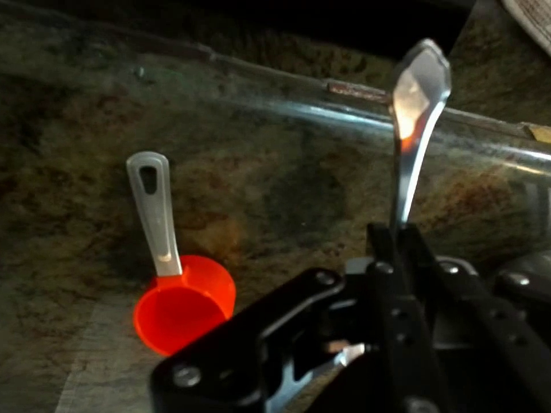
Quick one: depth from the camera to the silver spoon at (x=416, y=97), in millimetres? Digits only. 136
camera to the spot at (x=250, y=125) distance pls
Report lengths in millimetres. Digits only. 203
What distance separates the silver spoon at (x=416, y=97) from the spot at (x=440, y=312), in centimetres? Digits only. 7.0
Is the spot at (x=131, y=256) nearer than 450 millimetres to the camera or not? yep
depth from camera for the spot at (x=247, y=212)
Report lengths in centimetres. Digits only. 24.0
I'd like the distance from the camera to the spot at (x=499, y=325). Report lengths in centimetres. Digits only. 8.8
